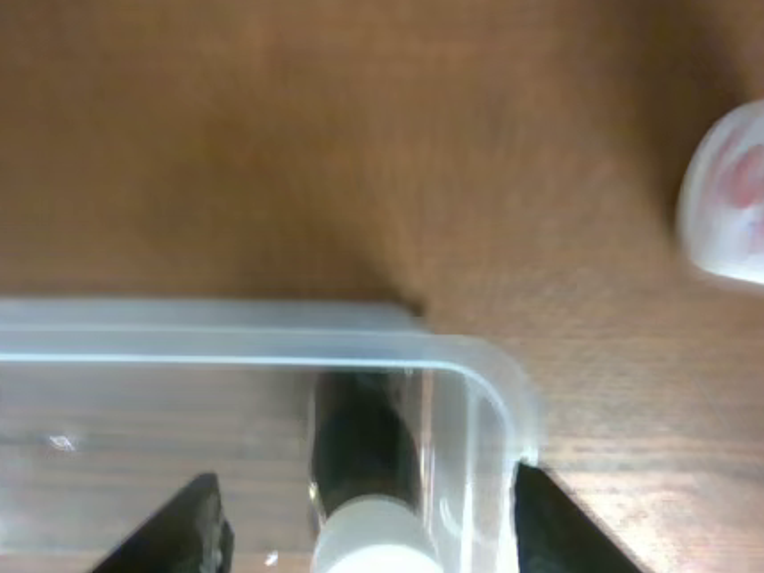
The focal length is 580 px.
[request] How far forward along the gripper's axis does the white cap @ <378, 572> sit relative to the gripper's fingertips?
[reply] 0.016 m
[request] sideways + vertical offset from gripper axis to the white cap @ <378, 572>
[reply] right: 0.008 m / down: 0.035 m
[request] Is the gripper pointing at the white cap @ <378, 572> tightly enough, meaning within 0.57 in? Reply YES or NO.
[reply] NO
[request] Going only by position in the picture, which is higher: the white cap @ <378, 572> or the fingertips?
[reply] the fingertips
